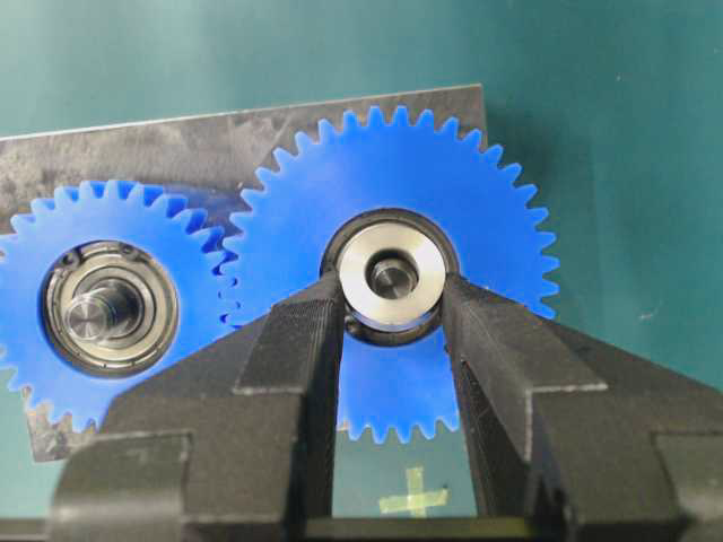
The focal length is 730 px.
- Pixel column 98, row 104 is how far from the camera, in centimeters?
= 23.5
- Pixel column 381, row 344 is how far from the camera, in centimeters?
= 17.9
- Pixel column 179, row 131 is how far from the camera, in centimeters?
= 21.4
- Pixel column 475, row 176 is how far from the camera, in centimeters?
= 17.7
